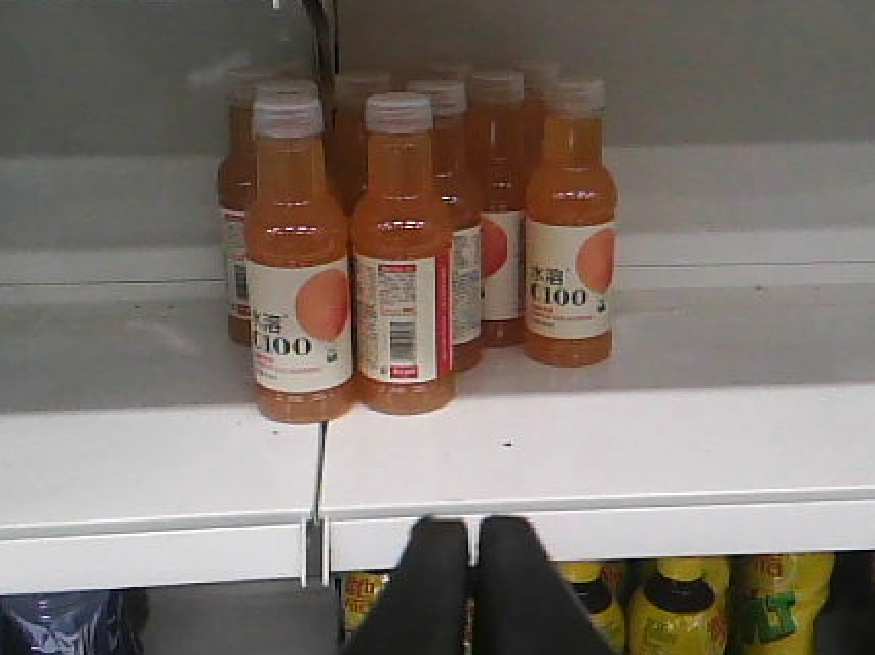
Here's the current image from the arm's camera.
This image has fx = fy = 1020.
To bring the cap at (395, 111) to the orange juice bottle at (572, 189), is the motion to the right or to the left in the image?
right
Is the gripper opening of 0.04 meters wide enough to fit around the orange juice bottle at (572, 189)? Return a boolean.
false
